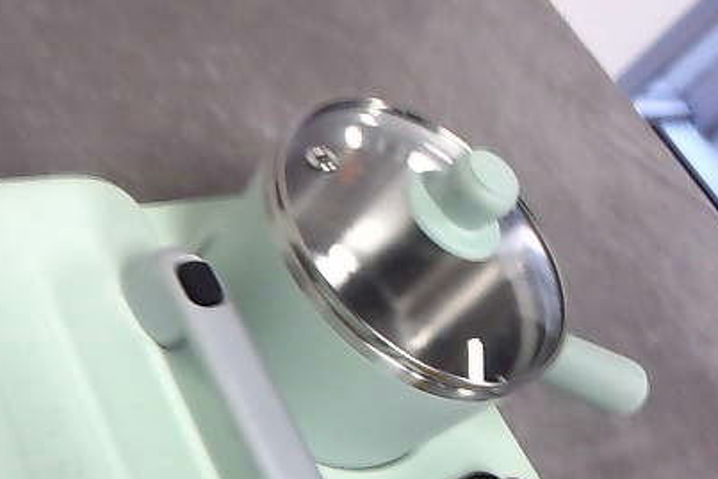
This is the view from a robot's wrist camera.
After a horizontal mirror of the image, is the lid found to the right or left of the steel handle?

Left

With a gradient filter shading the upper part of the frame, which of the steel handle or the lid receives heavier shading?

The lid

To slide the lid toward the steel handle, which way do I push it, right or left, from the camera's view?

Left

